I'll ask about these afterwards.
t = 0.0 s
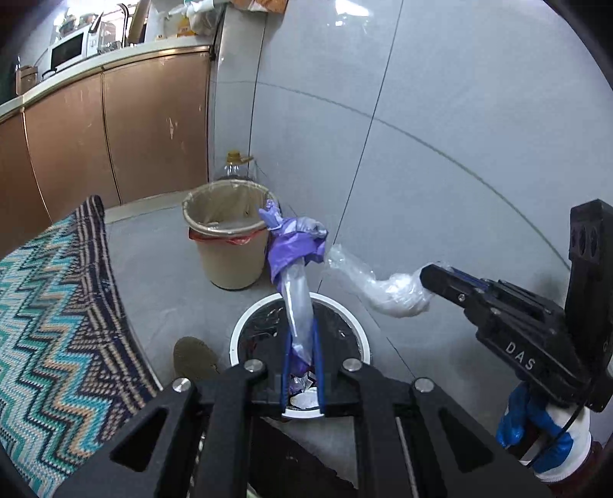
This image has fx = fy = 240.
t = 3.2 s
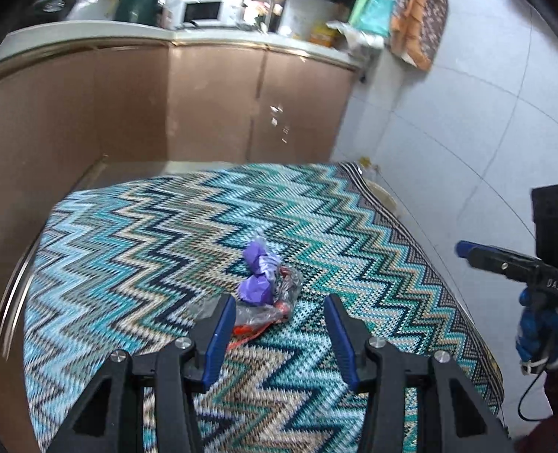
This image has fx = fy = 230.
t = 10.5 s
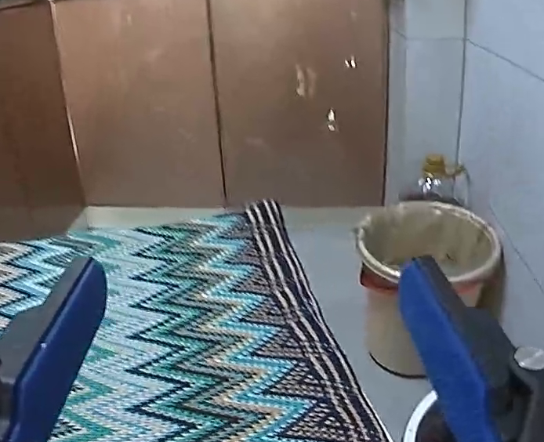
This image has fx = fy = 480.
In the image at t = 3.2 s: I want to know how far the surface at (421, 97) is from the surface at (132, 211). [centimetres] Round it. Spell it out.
One hundred two centimetres.
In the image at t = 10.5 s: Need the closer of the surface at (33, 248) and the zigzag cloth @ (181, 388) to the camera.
The zigzag cloth @ (181, 388).
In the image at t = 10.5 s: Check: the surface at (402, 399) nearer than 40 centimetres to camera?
No.
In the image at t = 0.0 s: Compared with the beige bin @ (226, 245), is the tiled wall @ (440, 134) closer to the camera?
Yes.
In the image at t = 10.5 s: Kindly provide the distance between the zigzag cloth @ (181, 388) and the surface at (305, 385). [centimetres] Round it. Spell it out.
Ten centimetres.
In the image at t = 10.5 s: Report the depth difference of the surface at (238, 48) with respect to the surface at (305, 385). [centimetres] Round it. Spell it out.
Eighty centimetres.
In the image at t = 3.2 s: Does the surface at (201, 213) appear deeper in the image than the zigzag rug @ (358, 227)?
No.
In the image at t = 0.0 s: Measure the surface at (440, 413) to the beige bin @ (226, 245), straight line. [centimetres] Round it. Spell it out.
Fifty-nine centimetres.
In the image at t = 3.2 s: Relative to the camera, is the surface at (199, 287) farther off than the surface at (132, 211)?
No.
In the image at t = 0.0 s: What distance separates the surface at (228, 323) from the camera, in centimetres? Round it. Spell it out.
Sixty-seven centimetres.
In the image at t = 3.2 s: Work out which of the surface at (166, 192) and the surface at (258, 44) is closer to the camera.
The surface at (166, 192).
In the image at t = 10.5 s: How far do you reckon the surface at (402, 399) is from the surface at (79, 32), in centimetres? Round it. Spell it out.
One hundred twenty centimetres.
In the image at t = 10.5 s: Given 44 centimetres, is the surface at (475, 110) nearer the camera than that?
No.
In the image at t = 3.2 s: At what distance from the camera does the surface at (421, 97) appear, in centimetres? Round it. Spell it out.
Sixty-eight centimetres.
